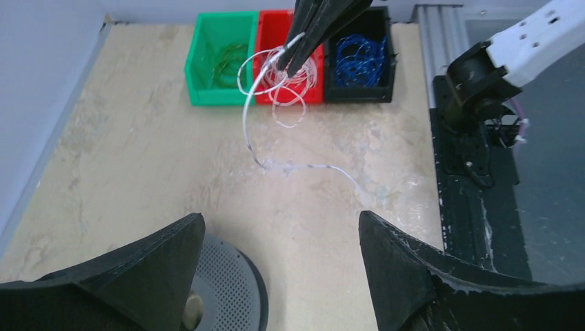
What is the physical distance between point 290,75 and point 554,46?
1.134 ft

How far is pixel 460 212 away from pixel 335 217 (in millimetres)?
192

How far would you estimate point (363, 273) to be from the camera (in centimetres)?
43.2

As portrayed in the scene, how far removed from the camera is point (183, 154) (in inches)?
21.14

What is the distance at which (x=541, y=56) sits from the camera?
34.6 cm

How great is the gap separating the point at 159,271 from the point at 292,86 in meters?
0.489

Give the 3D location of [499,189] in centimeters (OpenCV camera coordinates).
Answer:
(31.7, 3.3, 46.0)

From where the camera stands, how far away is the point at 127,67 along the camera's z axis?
636 millimetres

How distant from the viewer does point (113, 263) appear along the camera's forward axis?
0.082 m

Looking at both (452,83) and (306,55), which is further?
(452,83)

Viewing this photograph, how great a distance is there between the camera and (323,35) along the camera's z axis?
0.181 meters

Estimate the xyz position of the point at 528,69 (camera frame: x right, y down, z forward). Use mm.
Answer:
(284, -121, 360)

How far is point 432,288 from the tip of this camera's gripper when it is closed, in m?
0.087

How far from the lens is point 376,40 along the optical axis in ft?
1.845

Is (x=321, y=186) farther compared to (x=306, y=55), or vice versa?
(x=321, y=186)

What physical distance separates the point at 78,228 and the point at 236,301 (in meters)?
0.325

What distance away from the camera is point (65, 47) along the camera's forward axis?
61.4 cm

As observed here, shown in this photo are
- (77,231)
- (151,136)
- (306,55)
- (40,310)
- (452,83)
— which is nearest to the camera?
(40,310)

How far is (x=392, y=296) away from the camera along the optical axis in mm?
99

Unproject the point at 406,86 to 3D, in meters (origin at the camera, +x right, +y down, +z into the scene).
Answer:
(0.209, -0.156, 0.562)

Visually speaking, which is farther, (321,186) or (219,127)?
(219,127)

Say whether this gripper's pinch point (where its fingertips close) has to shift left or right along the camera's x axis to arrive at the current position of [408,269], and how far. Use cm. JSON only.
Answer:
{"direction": "right", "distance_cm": 4.0}

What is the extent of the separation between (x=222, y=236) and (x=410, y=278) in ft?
1.375

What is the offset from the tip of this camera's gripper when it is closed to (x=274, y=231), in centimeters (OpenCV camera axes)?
(-2.8, 7.4, 31.9)

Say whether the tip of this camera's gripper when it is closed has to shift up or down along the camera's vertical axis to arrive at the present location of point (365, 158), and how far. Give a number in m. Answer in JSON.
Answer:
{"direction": "up", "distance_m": 0.041}

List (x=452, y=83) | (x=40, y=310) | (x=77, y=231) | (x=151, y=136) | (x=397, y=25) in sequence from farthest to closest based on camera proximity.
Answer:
(x=397, y=25), (x=151, y=136), (x=77, y=231), (x=452, y=83), (x=40, y=310)

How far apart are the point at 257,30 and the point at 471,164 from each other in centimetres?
43.2
